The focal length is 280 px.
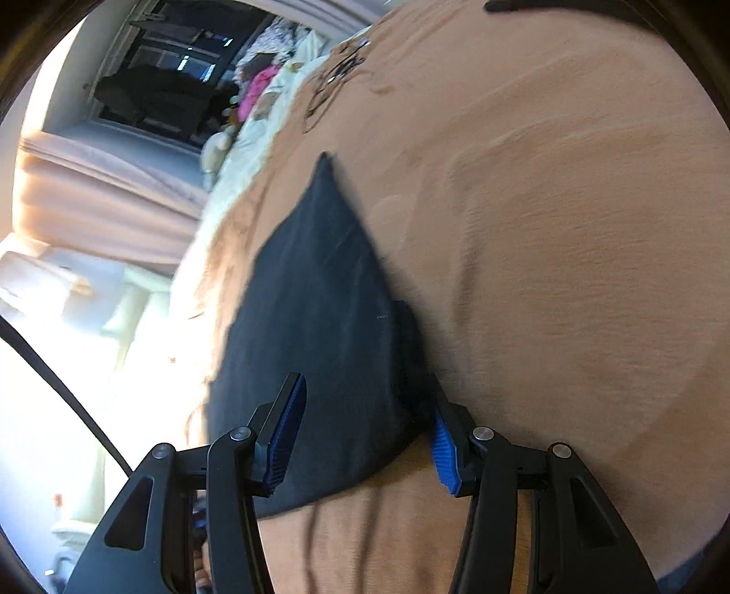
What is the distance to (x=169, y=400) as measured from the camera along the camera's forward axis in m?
0.932

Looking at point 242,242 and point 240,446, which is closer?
point 240,446

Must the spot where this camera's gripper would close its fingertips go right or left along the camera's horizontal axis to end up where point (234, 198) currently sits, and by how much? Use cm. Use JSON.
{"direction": "left", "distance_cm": 44.3}

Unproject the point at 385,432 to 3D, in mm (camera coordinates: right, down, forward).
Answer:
(10, 59, 128)

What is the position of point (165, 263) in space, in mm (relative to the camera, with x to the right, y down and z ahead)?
(-1186, -260, 1416)

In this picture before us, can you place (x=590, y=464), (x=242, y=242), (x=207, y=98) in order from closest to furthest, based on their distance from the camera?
1. (x=590, y=464)
2. (x=242, y=242)
3. (x=207, y=98)

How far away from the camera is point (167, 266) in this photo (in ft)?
4.716

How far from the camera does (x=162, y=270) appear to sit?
4.765 feet

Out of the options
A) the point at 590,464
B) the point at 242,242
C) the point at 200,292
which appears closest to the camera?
the point at 590,464

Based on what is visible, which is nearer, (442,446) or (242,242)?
(442,446)

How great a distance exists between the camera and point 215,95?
4.449 ft

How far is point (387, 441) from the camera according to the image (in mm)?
127

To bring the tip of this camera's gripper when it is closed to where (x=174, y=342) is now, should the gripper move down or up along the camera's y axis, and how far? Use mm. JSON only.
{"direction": "down", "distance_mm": 116}

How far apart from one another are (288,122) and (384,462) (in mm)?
836

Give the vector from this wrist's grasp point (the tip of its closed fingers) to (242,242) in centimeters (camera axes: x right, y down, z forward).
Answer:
(-31.9, -20.2, 56.0)

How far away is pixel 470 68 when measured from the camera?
13.9 centimetres

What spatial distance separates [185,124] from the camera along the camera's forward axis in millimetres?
1346

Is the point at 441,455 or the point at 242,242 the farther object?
the point at 242,242

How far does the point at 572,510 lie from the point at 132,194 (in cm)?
178.7

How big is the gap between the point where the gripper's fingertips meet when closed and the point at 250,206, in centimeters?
73.8

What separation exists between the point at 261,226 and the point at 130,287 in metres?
1.626

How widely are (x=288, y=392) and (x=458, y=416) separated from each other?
6.1cm

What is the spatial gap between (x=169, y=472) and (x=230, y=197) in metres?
1.041

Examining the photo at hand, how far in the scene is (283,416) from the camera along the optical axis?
0.088 meters

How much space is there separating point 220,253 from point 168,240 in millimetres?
812

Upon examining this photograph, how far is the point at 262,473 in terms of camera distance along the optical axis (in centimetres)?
6.5

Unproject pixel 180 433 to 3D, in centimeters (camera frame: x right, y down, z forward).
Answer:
(-63.0, 43.1, 77.5)
